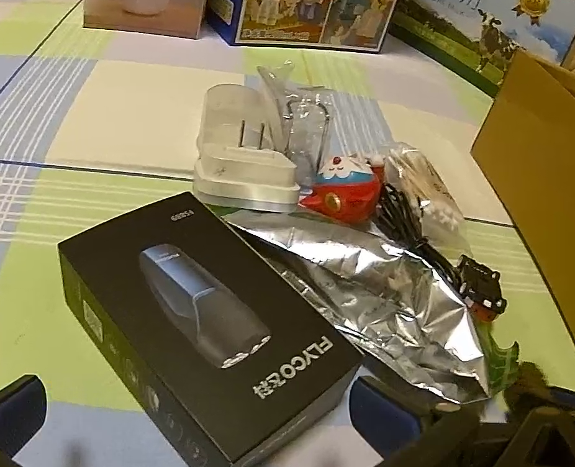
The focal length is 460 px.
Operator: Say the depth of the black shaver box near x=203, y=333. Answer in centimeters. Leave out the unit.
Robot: 18.3
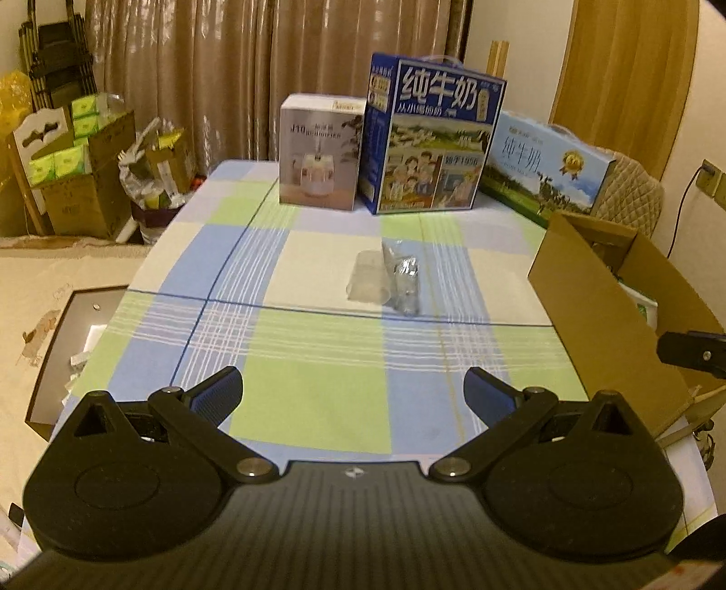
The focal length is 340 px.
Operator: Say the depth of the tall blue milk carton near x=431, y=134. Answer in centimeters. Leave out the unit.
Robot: 52.0
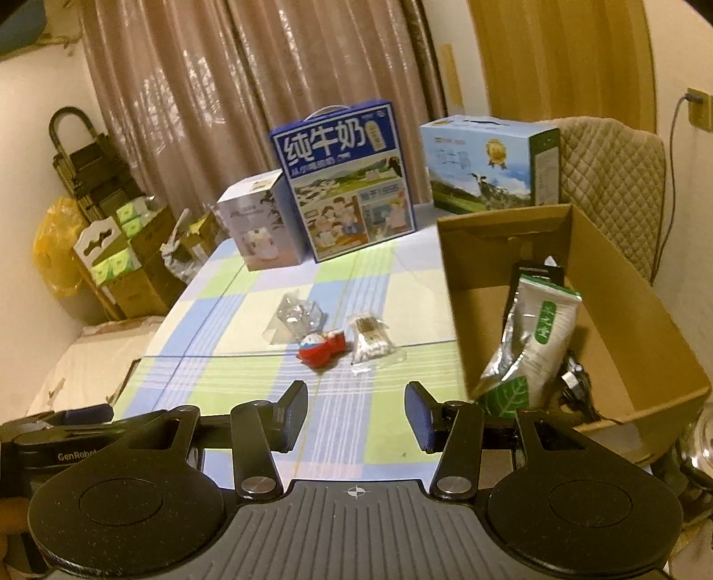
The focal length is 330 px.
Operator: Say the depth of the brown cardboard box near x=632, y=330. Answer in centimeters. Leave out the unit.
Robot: 27.9
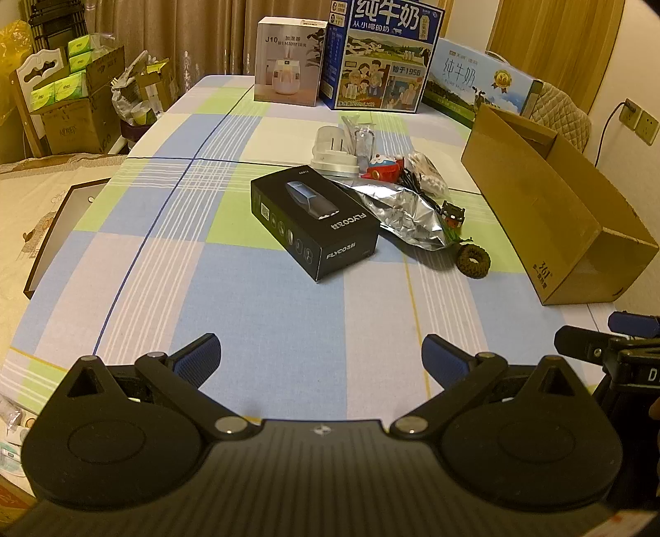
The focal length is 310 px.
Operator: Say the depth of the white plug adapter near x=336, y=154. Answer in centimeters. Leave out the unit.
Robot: 39.7
